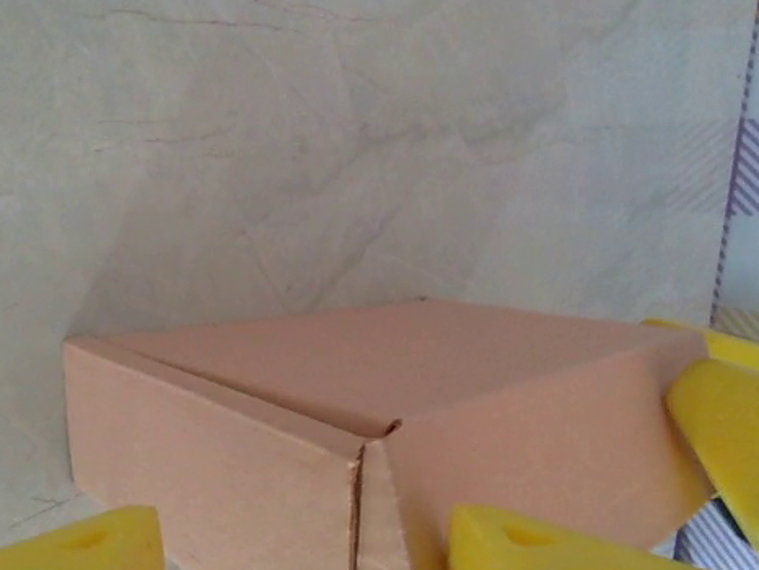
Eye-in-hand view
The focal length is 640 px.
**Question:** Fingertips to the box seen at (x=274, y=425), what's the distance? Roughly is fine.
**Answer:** 2 centimeters.

